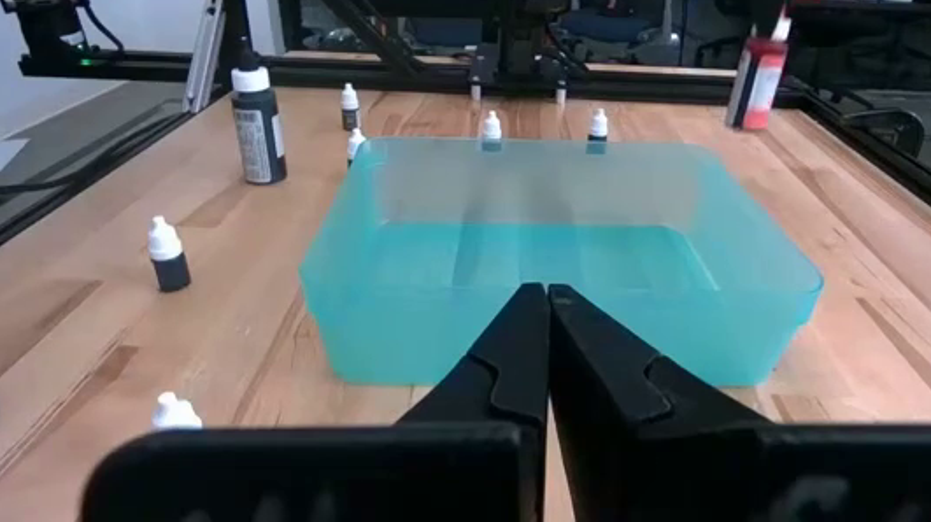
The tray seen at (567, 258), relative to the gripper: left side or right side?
From what I can see, right.
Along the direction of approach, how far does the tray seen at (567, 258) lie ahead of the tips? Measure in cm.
Approx. 27.0 centimeters.
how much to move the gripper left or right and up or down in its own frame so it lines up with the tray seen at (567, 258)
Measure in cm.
Move the gripper 4.0 centimeters right and 11.9 centimeters down.
